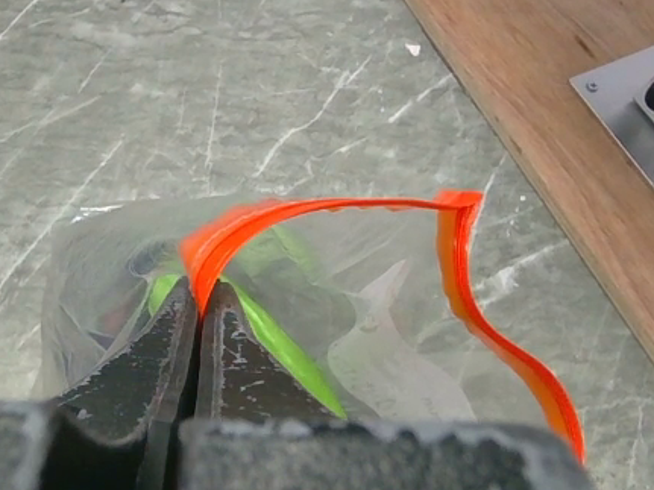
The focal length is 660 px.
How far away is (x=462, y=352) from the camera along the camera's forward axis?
1.333 feet

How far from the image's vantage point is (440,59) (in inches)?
19.40

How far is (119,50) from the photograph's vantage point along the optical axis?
452 millimetres

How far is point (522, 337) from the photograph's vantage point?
41.8cm

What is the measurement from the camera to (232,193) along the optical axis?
42.2 centimetres

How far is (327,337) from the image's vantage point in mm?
394

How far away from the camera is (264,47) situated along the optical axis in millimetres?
472

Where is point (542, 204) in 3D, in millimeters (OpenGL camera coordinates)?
(141, 28, -457)

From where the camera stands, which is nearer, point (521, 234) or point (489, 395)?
point (489, 395)

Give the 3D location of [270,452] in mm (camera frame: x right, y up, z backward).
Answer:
(-3, -10, -33)

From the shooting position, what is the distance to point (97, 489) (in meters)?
0.044

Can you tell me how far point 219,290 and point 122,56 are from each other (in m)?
0.372

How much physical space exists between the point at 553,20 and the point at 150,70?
30.1 centimetres

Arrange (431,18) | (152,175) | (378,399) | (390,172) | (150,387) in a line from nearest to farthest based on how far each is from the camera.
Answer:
(150,387) < (378,399) < (152,175) < (390,172) < (431,18)

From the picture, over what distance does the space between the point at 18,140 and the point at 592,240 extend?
37.7 centimetres

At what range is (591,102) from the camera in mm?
479

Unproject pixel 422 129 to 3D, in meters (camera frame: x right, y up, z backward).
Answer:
(0.064, 0.081, -0.465)

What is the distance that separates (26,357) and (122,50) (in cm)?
22.6

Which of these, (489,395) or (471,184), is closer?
(489,395)

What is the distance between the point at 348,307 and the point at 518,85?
0.206 meters

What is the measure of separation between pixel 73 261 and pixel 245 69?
18.4 centimetres

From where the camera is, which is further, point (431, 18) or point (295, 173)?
point (431, 18)

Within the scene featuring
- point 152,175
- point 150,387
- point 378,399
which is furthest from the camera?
point 152,175
